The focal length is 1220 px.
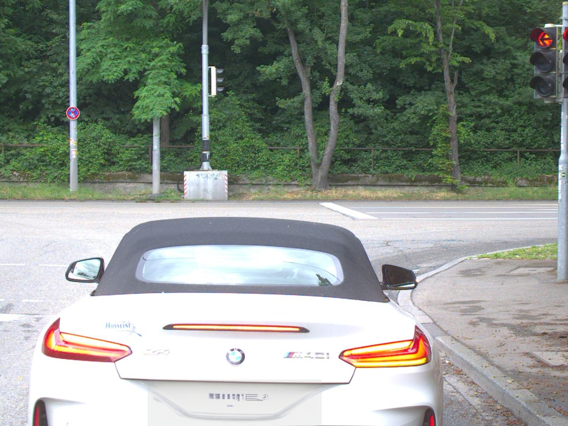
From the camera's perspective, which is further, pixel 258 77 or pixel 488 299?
pixel 258 77

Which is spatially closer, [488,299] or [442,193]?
[488,299]

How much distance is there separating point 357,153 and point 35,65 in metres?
11.5

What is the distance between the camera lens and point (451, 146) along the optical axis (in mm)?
40279

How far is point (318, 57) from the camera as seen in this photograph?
4057 cm

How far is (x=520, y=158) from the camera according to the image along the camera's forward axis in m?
41.9

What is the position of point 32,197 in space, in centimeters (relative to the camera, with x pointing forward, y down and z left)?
(3898, -49, 809)

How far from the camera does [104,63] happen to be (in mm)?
40540

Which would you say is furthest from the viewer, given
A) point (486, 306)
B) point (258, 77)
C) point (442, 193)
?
point (258, 77)

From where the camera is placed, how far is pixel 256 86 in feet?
143

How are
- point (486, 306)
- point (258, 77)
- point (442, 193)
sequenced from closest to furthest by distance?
point (486, 306), point (442, 193), point (258, 77)

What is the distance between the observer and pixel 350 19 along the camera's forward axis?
4060cm

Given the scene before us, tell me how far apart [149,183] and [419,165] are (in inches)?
362

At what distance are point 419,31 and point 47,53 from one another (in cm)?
1298

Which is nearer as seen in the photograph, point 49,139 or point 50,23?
point 49,139

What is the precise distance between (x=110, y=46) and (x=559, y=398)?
34312mm

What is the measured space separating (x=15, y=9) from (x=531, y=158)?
735 inches

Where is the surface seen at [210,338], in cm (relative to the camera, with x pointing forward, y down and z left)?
(481, 50, 29)

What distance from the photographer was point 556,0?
4247 cm

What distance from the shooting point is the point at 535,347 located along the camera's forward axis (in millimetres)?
10629

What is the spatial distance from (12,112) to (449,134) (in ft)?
52.2

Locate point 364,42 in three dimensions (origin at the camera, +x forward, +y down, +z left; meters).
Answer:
(40.52, -5.65, -2.69)

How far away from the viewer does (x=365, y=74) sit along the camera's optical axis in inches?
1610
